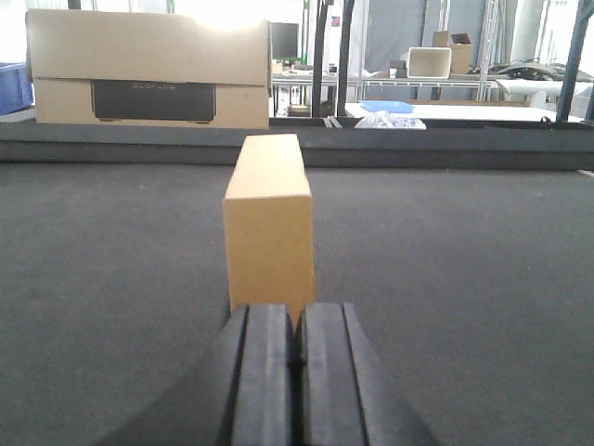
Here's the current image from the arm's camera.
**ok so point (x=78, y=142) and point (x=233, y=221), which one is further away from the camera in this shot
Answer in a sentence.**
Comparing point (x=233, y=221) and point (x=78, y=142), the more distant object is point (x=78, y=142).

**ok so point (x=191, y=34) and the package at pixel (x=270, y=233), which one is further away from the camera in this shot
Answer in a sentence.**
Comparing the package at pixel (x=270, y=233) and point (x=191, y=34), the more distant object is point (x=191, y=34).

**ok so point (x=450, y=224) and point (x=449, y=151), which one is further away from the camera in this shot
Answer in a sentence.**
Comparing point (x=449, y=151) and point (x=450, y=224), the more distant object is point (x=449, y=151).

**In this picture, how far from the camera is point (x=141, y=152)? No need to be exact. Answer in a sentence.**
Point (x=141, y=152) sits 95 cm from the camera.

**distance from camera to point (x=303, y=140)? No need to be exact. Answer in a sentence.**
Measured from the camera, point (x=303, y=140) is 96 cm away.

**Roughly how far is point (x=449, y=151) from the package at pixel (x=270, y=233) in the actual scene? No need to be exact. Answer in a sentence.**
Between point (x=449, y=151) and the package at pixel (x=270, y=233), the distance is 82 cm.

